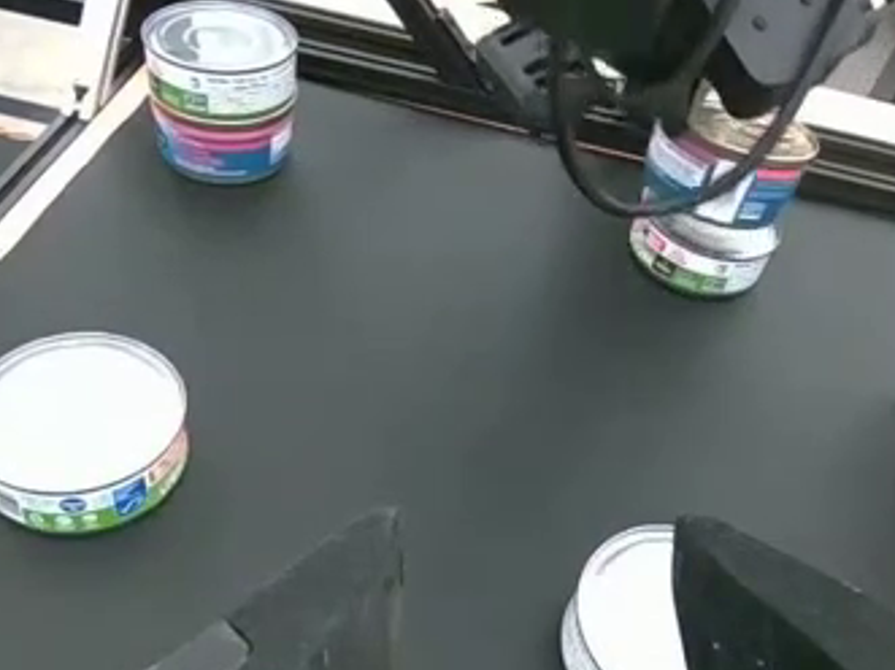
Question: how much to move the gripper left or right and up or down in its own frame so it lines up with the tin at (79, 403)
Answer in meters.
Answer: Move the gripper 0.168 m left and 0.072 m down.

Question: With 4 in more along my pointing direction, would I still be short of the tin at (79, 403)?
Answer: Yep.

